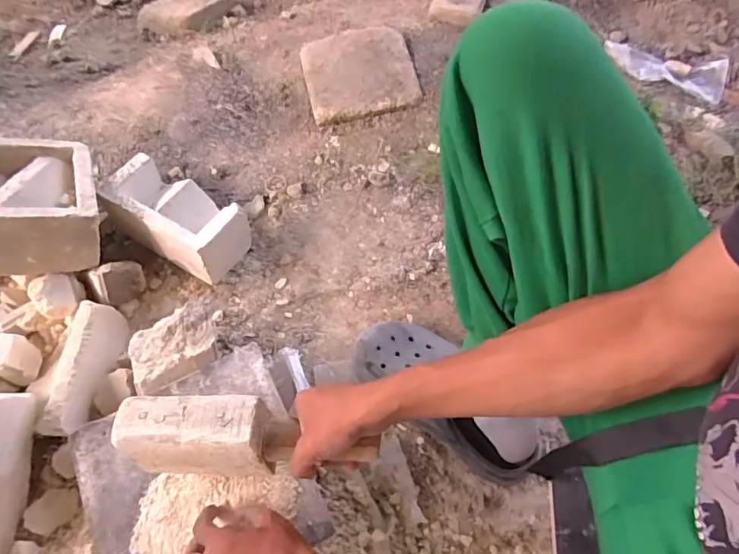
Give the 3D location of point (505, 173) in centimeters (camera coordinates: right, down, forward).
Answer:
(10.7, -8.1, 39.7)

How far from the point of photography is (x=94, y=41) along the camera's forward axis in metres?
1.342

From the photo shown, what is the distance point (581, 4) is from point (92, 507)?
4.103ft

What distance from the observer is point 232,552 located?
463 mm

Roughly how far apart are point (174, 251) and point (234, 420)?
0.361 m

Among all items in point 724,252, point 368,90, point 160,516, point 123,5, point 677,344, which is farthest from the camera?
point 123,5

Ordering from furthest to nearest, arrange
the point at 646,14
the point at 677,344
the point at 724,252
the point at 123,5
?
the point at 123,5 → the point at 646,14 → the point at 677,344 → the point at 724,252

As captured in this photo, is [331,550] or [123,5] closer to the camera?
[331,550]

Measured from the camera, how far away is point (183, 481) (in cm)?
57.0

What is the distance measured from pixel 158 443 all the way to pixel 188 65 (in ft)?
2.732

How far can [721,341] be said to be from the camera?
0.323 metres

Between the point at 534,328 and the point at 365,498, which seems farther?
the point at 365,498

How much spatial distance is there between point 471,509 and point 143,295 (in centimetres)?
55.3

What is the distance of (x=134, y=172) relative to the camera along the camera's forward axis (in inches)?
30.13

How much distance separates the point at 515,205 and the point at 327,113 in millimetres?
575

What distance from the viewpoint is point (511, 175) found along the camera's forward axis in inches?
15.60

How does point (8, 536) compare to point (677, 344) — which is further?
point (8, 536)

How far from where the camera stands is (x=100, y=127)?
35.92 inches

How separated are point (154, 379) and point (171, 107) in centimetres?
54.7

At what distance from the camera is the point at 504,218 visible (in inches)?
16.24

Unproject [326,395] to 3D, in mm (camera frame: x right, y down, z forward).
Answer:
(-40, 112, 479)

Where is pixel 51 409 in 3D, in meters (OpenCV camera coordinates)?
(-0.379, 0.158, 0.603)

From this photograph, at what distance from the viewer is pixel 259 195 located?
2.758 ft
